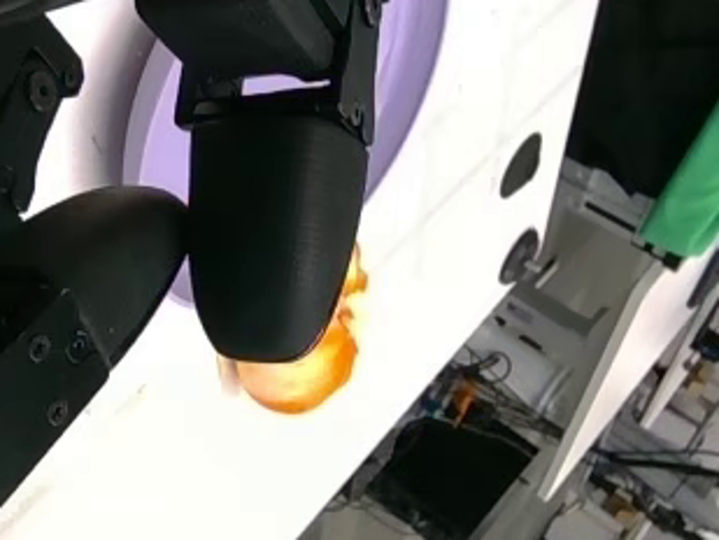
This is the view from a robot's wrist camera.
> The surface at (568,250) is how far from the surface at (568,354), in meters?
As the crow flies, the surface at (568,354) to the surface at (568,250) is 2.20 m.
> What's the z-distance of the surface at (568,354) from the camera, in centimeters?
From the viewpoint of this photo, the surface at (568,354) is 146 cm away.
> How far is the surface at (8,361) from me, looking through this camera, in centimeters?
The range from the camera to the surface at (8,361) is 9 cm.
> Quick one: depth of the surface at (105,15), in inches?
From the lens, the surface at (105,15) is about 12 in away.
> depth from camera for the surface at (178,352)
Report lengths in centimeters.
Looking through the camera, the surface at (178,352) is about 46 cm away.
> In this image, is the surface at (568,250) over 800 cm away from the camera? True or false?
False.
